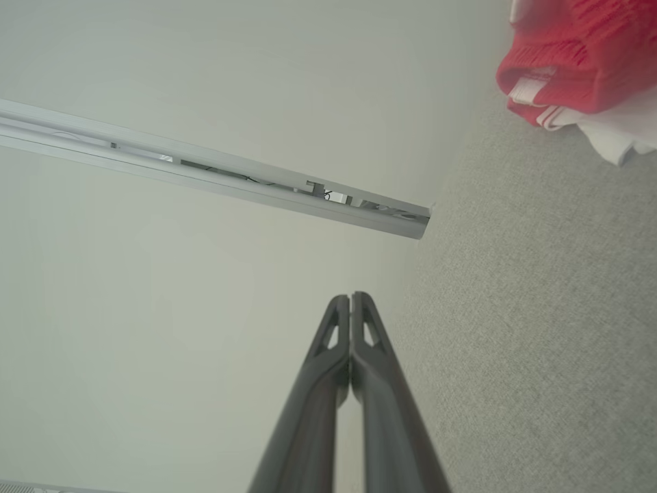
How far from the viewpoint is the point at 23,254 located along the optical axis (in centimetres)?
59.5

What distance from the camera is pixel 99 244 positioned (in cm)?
61.0

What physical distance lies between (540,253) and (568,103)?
3.30 inches

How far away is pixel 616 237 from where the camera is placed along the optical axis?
14.8cm

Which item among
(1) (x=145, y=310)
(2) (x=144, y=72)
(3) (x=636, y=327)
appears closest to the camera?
(3) (x=636, y=327)

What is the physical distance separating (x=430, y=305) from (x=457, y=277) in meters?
0.05

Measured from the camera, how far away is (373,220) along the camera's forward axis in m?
0.66

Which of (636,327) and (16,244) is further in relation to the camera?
(16,244)

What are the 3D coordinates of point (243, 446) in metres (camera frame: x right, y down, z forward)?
(-0.218, 0.515, 0.872)

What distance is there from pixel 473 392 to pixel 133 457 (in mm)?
950

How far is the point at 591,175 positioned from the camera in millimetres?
170

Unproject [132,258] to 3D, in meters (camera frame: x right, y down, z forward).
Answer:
(-0.358, 0.022, 0.630)

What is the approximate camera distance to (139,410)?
30.70 inches

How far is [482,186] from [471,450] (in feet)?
0.66

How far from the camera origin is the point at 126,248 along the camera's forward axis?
2.038 feet

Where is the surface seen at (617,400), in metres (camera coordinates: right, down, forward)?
(0.122, 0.065, 0.133)

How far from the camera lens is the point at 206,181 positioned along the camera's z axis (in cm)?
57.5

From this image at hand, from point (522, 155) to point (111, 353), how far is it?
2.640 ft

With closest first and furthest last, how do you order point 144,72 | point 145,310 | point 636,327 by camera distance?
point 636,327 < point 144,72 < point 145,310

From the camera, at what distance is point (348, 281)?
0.70 metres

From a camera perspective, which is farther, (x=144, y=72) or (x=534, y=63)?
(x=144, y=72)

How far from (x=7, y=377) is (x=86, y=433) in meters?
0.21

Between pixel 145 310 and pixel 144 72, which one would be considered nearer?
pixel 144 72
